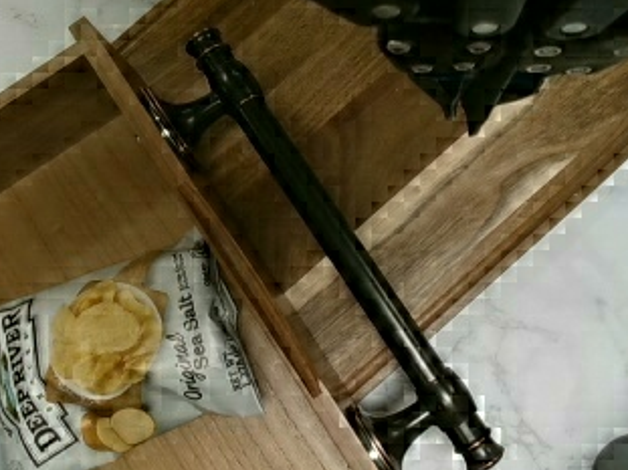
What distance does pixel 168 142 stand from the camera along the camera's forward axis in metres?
0.357

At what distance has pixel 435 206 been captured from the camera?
17.20 inches

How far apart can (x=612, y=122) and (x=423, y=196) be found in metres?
0.145

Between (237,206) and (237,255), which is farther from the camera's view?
(237,206)

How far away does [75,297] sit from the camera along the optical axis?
38.5cm

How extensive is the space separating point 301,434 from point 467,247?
17.0 cm

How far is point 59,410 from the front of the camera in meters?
0.380

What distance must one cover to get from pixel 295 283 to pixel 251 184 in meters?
0.077

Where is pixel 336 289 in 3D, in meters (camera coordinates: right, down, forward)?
(0.016, 0.038, 0.433)

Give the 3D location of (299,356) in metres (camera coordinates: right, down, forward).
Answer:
(-0.008, 0.066, 0.341)

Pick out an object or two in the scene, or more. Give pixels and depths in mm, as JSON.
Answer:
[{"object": "long black bar handle", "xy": [338, 245], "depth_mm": 368}]

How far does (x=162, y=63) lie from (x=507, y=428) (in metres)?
0.359

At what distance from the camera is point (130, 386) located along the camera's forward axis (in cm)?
37.5

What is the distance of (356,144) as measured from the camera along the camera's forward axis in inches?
17.55

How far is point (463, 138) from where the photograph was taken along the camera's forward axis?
440 mm

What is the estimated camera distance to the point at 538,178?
434mm

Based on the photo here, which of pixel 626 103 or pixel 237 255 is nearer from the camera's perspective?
pixel 237 255
